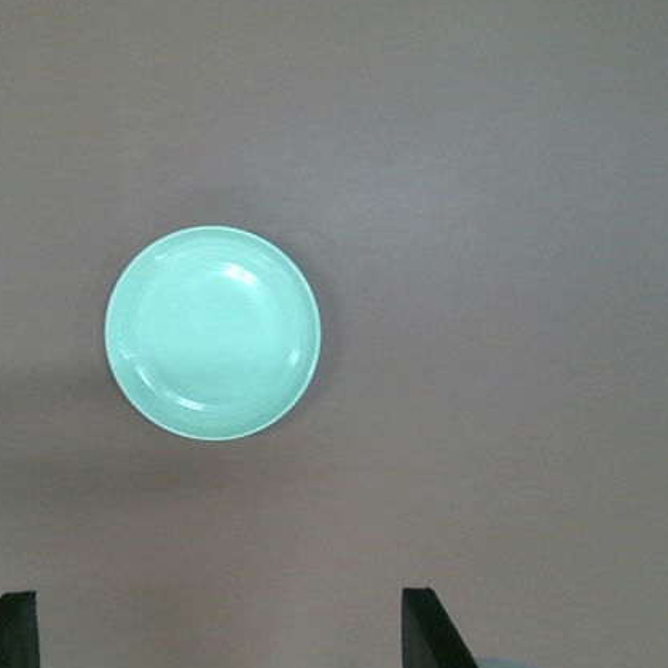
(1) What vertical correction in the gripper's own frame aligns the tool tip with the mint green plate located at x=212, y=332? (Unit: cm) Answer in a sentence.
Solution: In the gripper's own frame, the vertical correction needed to align with the mint green plate located at x=212, y=332 is 5.1 cm up.
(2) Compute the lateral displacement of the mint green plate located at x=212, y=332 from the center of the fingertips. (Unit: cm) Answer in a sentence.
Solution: The left/right displacement of the mint green plate located at x=212, y=332 relative to the tool tip is 3.1 cm left.
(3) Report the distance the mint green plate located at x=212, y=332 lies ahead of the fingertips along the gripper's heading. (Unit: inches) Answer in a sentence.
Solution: The axial distance from the jaws to the mint green plate located at x=212, y=332 is 17.2 in.
